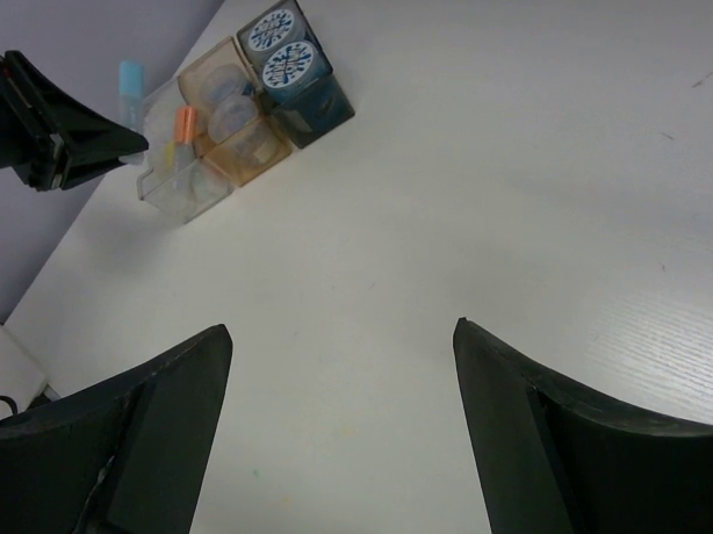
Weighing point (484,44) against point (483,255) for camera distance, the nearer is point (483,255).
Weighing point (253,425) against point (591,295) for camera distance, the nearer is point (591,295).
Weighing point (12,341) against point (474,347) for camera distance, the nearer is point (474,347).
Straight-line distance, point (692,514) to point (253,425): 38.1 centimetres.
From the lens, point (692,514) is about 4.8 centimetres away.
